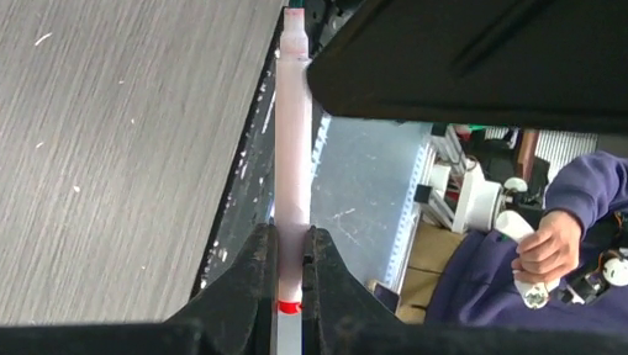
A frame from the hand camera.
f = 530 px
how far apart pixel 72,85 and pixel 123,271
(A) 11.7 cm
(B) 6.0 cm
A

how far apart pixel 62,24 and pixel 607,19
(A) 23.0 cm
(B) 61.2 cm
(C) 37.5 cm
A

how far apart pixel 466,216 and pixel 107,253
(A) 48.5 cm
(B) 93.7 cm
B

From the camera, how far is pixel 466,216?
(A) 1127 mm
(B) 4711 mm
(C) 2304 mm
A

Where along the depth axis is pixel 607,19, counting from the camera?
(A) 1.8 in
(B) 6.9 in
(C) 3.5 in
C

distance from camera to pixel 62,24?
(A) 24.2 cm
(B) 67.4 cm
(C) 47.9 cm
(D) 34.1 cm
A

